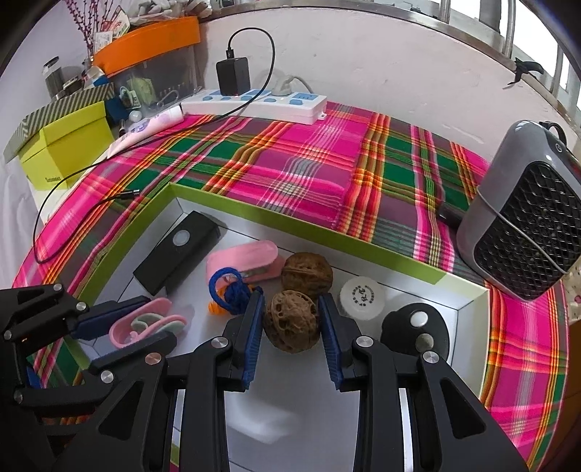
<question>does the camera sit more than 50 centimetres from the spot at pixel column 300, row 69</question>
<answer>nope</answer>
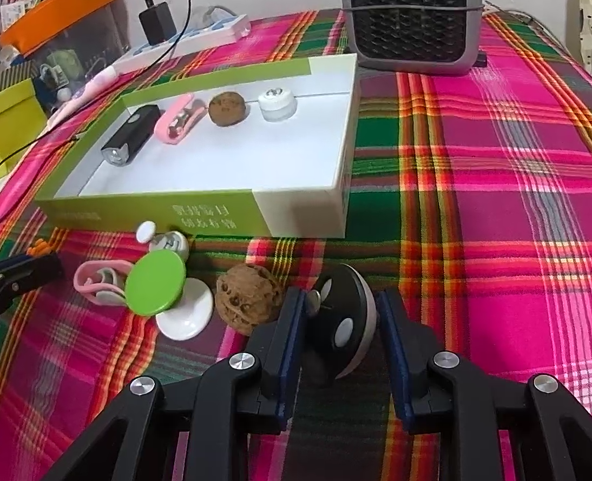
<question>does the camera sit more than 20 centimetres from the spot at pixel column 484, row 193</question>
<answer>nope</answer>
